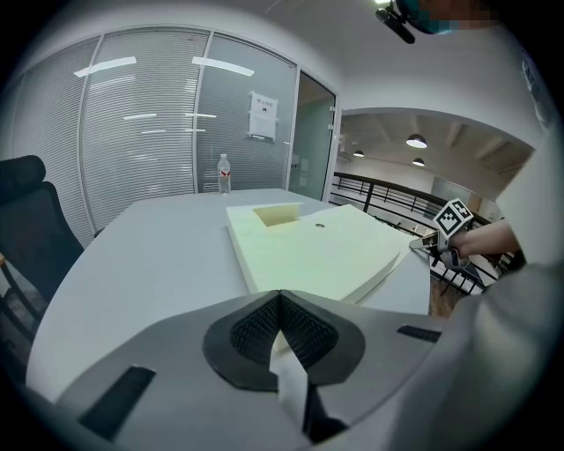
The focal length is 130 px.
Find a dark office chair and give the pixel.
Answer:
[26,220]

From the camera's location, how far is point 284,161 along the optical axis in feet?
5.103

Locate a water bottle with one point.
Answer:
(224, 173)

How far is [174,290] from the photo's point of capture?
15.6 centimetres

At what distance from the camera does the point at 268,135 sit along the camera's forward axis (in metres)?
1.290

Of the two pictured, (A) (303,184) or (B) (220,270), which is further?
(A) (303,184)

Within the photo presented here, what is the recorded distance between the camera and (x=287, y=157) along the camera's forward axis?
5.108 ft

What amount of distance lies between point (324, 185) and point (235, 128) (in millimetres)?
1708

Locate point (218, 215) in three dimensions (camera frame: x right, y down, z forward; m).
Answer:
(-0.208, -0.041, 0.437)

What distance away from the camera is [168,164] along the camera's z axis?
0.868 m

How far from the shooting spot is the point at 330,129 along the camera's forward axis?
185.4cm

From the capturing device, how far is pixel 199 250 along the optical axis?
250 mm

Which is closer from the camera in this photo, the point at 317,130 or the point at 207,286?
the point at 207,286

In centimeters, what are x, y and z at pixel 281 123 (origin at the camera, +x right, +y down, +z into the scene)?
(3.0, -120.3, 131.1)

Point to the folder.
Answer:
(316, 250)

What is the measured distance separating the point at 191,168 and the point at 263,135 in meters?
0.808

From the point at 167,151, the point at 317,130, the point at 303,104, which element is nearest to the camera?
the point at 167,151

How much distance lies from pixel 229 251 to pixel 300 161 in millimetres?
2253

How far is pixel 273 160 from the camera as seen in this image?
1.466 metres

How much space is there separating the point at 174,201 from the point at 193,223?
0.339 m
